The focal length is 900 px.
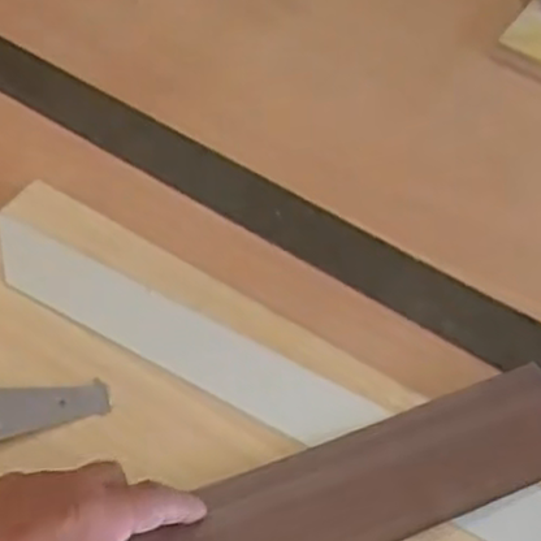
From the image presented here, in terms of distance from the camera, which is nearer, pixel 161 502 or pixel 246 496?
pixel 161 502

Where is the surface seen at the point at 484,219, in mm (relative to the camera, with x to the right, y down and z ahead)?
(160, -39, 688)

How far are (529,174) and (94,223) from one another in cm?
33.8

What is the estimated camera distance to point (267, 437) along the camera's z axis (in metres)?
0.562

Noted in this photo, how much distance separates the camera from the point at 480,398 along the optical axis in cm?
58.6

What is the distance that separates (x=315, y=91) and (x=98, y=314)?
0.279 metres

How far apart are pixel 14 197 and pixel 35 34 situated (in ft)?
0.762

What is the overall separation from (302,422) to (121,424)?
0.114 metres

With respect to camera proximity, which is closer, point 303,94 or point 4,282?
point 4,282

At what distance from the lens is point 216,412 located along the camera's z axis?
56.9 cm

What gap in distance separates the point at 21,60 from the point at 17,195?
16.2 cm

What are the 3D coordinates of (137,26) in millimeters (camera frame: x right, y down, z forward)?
(-121, -221, 808)

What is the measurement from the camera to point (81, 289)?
0.611 metres

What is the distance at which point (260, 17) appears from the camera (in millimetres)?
809

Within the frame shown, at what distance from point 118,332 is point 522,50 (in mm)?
445

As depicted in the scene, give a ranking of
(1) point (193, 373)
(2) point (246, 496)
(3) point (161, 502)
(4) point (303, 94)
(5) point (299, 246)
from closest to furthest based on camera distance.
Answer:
(3) point (161, 502)
(2) point (246, 496)
(1) point (193, 373)
(5) point (299, 246)
(4) point (303, 94)

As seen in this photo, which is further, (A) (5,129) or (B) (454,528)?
(A) (5,129)

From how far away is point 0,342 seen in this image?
0.581 metres

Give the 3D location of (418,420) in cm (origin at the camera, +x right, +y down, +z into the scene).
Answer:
(9.3, 9.5, 57.3)

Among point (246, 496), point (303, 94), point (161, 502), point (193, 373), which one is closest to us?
point (161, 502)

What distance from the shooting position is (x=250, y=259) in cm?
67.2

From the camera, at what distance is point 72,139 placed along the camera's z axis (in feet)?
2.364

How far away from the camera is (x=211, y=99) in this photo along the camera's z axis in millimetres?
748
